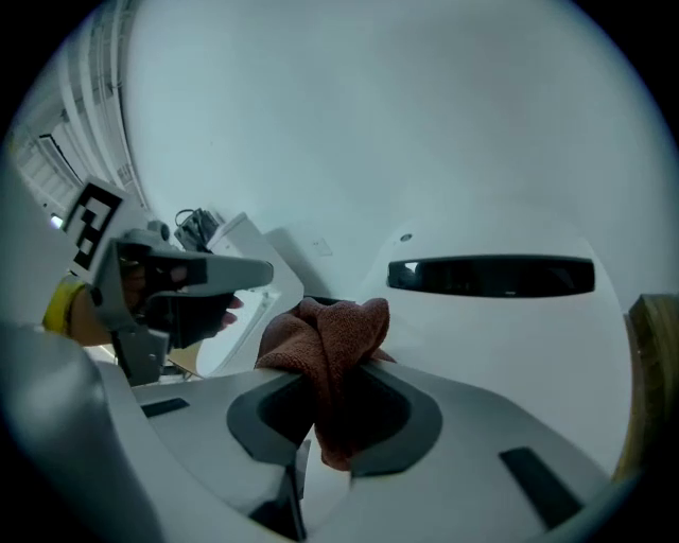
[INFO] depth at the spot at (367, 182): 36.5 cm
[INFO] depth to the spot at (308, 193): 46.7 cm
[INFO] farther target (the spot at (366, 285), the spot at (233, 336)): The spot at (233, 336)
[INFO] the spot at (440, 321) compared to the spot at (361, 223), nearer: The spot at (440, 321)
